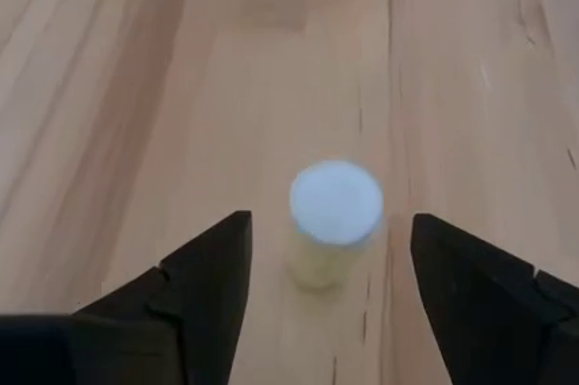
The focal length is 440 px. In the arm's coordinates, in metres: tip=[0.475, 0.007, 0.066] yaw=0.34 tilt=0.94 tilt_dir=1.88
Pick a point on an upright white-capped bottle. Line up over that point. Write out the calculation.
Upright white-capped bottle: at (336, 220)
Going straight down, the gripper lands at: (336, 255)
Offset right in the picture: about 0.000 m
Offset up in the picture: about 0.009 m
Picture right, in the arm's axes = (cos(yaw), sin(yaw)) = (cos(0.34), sin(0.34)) = (0.943, 0.333)
Picture up, in the arm's axes = (-sin(yaw), cos(yaw)) = (-0.333, 0.943)
Move = offset right * picture right + offset up * picture up = 0.000 * (0.943, 0.333) + 0.009 * (-0.333, 0.943) = (-0.003, 0.008) m
New position = tip + move = (0.475, 0.007) + (-0.003, 0.008) = (0.472, 0.015) m
Distance to move = sqrt((-0.003)^2 + 0.008^2) = 0.009 m
Lined up already (within 0.02 m)? 0.009 < 0.02, so yes
